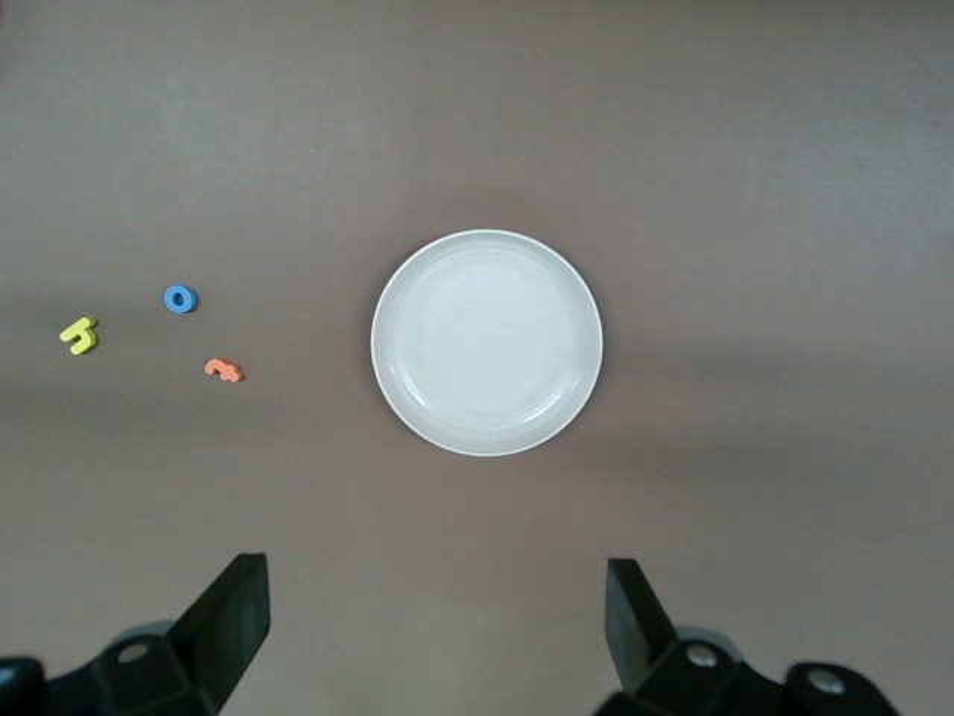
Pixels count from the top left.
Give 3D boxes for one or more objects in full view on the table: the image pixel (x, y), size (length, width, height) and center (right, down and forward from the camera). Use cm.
1. white plate: [485, 342]; [19.5, 19.4, 2.0]; [0.8, -1.0, 50.9] cm

